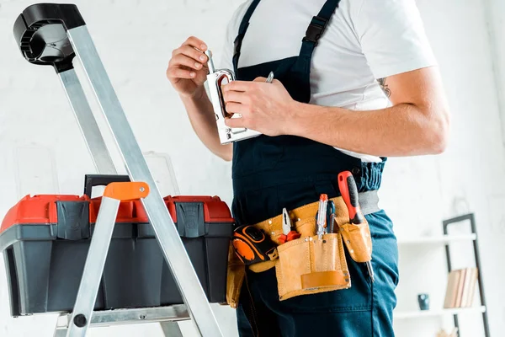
How wide should I open the fingers to get around the book on shelf @ (460, 288), in metres? Reply in plain English. It measures about 0.13 metres.
Can I get the width of the tool belt pouch @ (311, 266), in metres? Reply in plain English. It measures about 0.15 metres.
Not the length, the width: how wide is the toolbox latch @ (73, 220), in metres? Reply in plain English. I'd say 0.06 metres.
Please tell me how long the construction stapler is. Use metres. Reply in plain English. It comes to about 0.22 metres.
